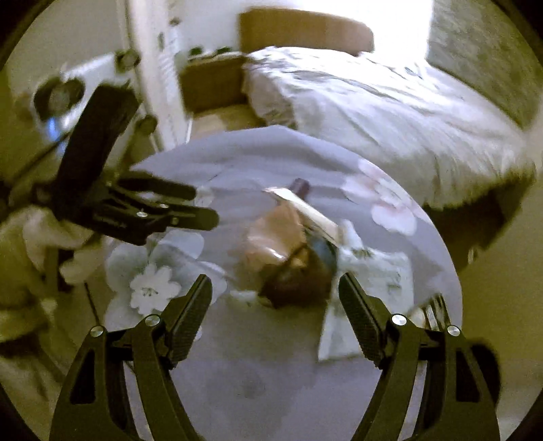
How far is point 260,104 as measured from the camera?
4.031ft

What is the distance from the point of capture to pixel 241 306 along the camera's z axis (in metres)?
0.20

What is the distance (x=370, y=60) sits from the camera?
1.57 meters

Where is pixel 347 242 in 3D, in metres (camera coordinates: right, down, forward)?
(0.079, 0.017, 0.214)

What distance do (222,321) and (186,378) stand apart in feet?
0.23

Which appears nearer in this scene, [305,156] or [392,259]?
[392,259]

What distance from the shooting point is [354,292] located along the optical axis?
95 mm

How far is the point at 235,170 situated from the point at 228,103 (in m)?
1.82

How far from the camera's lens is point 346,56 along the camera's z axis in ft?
5.03

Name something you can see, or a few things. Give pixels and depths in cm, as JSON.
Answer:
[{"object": "tan bag", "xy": [272, 237], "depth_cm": 20.2}, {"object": "white flowered sheet", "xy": [387, 277], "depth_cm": 17.0}]

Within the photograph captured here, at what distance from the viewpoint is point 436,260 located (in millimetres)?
198

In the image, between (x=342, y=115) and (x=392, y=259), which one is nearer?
(x=392, y=259)

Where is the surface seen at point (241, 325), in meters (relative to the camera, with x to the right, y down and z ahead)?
(-0.031, 0.095, 0.184)

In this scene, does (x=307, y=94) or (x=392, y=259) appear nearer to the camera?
(x=392, y=259)

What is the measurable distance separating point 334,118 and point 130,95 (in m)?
0.56

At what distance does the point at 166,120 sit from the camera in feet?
2.93

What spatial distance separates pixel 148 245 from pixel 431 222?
397 mm

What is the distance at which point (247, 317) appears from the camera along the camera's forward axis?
189 mm
